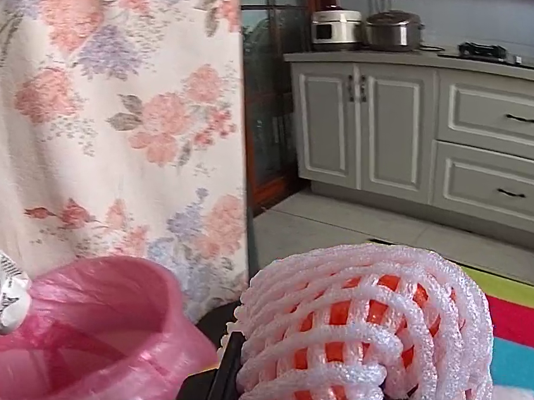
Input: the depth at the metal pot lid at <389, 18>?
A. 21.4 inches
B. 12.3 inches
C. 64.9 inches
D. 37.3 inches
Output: C
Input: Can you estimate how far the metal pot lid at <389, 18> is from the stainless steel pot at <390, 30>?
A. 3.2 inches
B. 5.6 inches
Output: A
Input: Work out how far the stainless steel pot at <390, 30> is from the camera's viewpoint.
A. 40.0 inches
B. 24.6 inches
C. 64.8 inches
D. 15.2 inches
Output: C
